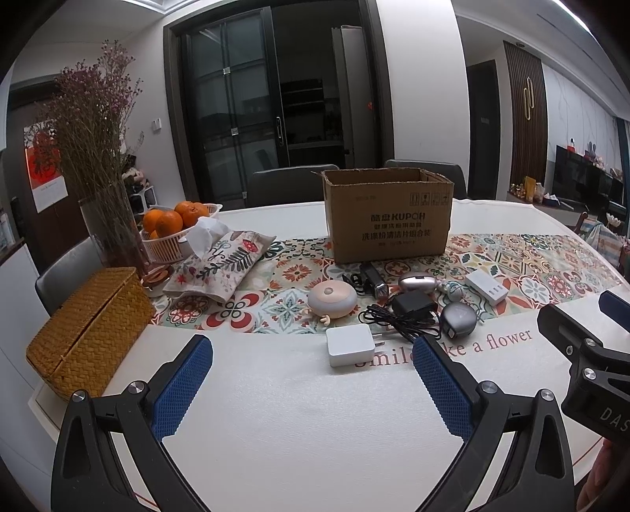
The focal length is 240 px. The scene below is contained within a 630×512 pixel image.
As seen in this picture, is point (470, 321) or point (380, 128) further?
point (380, 128)

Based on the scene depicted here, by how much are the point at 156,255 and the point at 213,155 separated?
140.5 cm

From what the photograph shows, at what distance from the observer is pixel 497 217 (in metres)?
0.591

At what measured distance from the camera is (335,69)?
1324 mm

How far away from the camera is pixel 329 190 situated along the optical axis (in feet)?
1.255

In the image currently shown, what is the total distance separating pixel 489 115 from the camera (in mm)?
2037

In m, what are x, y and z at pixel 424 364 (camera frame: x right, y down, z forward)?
(0.050, 0.043, 0.094)

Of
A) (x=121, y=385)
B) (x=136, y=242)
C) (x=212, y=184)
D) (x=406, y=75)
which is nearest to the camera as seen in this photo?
(x=121, y=385)

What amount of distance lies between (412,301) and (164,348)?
369 mm

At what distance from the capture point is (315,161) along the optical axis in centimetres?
175.5

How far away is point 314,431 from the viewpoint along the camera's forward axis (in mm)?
202

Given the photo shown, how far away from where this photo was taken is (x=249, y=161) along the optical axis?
1626 mm

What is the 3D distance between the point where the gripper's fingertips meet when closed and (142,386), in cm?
9.1

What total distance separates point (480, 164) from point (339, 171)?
3.376 meters

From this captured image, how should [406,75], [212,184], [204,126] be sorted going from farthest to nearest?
[212,184] > [204,126] > [406,75]

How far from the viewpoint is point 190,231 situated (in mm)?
363

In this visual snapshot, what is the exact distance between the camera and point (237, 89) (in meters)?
1.323

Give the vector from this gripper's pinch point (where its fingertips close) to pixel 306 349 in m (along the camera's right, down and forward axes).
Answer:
(-0.008, 0.068, 0.165)

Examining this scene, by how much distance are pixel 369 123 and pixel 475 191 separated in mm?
2421

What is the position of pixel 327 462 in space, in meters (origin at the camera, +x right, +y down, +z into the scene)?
(0.014, 0.182, 0.172)

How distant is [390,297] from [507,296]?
0.716ft

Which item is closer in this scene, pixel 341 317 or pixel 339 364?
pixel 339 364

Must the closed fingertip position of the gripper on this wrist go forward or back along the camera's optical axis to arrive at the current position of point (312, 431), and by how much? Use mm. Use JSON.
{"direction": "forward", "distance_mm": 72}

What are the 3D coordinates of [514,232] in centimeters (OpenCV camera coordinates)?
(57.7, -10.2, 50.6)

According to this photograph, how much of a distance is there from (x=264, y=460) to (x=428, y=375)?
192 millimetres

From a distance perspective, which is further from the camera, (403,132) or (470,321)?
(403,132)

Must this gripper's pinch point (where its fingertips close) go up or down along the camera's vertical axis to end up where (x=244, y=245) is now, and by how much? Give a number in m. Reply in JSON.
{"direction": "up", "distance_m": 0.078}
